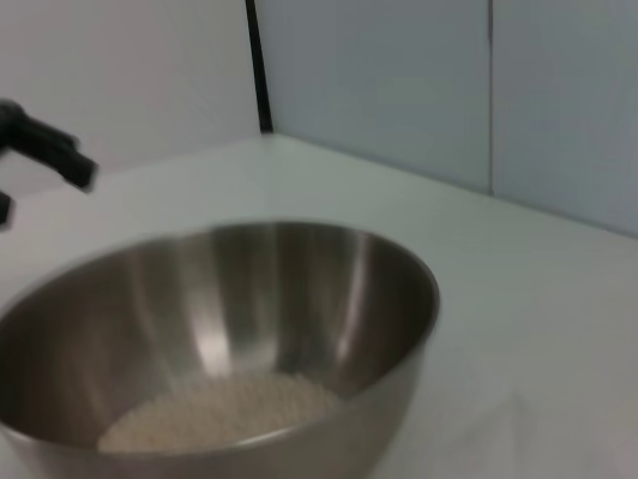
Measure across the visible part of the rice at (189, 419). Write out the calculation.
True size ~ 12.5 cm
Edge pixels: (100, 437), (330, 391)
Size in the image = sqrt((330 - 100)**2 + (437 - 391)**2) = 235 px
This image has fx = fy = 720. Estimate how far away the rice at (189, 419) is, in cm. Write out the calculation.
Distance from the camera = focal length * true size / size in the image = 720 * 12.5 / 235 = 38.3 cm
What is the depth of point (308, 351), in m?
0.448
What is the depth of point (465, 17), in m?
0.679
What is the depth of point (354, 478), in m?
0.325
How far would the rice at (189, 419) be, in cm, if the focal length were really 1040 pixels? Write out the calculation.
Distance from the camera = focal length * true size / size in the image = 1040 * 12.5 / 235 = 55.3 cm
